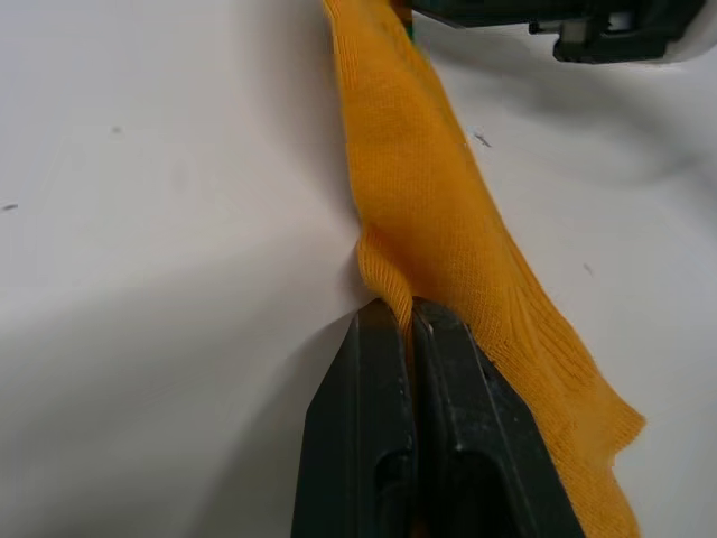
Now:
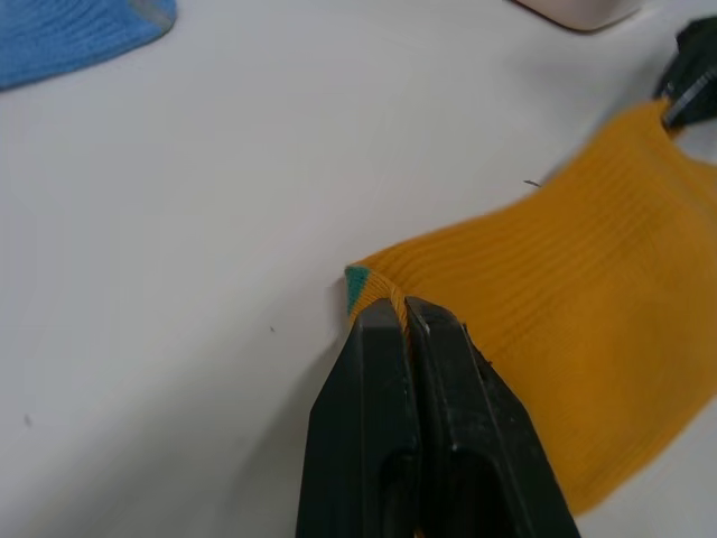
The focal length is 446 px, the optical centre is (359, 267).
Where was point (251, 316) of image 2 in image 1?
[97, 101]
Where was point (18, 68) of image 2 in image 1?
out of view
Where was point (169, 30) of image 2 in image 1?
out of view
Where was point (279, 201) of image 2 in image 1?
[195, 27]
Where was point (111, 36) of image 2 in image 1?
out of view
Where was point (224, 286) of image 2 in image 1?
[84, 65]
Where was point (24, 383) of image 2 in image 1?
out of view
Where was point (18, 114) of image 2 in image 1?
out of view
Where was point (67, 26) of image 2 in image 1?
out of view
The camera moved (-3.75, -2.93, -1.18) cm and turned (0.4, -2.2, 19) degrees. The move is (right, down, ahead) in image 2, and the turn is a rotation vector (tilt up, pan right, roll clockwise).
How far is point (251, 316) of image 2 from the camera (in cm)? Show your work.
Same point in image 1: (97, 101)
Lens distortion: small
Without the rotation = (97, 101) rotated by (-0.4, 2.2, -19) degrees = (82, 197)
Parallax in x = 82 - 251 = -169 px
Pixels from centre = 82 - 359 = -277 px
Depth = (focal length * move right - pixels from centre * move ahead) / parallax = (446 * (-3.75) - (-277) * (-1.18)) / (-169) = (-1672.5 - 326.86) / (-169) = -1999.36 / (-169) = 11.8 cm
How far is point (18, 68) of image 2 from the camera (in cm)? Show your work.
Same point in image 1: out of view, so can't triangulate
Depth ≈ 15.1 cm
